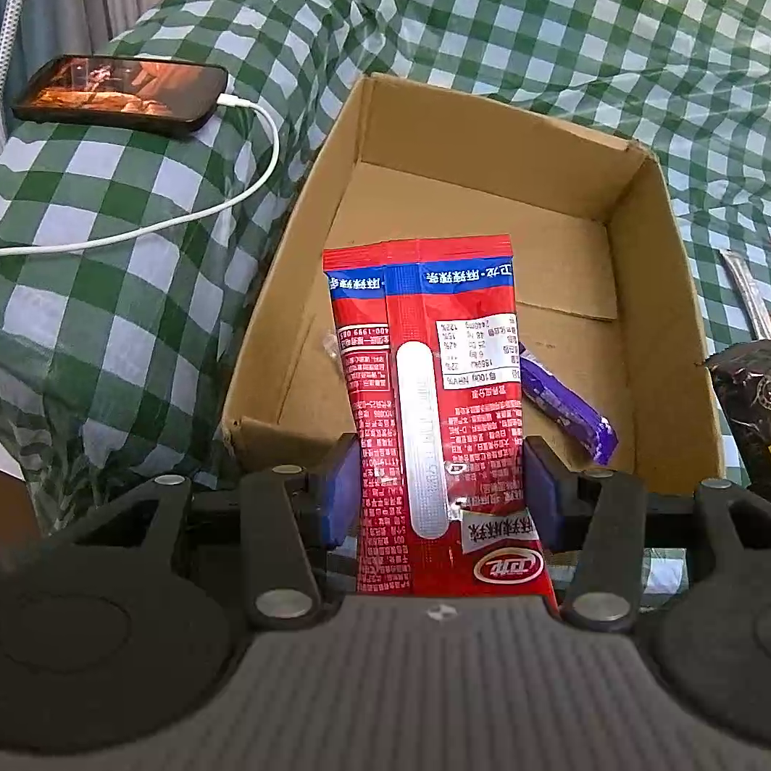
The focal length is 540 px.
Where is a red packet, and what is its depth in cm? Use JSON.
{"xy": [426, 314], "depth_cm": 15.9}
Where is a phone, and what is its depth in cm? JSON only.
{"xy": [169, 98], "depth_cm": 30.5}
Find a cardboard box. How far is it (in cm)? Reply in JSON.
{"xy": [414, 160], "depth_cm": 50.0}
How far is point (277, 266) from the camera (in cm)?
29.5
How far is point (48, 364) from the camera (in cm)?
20.9
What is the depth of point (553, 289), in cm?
46.4
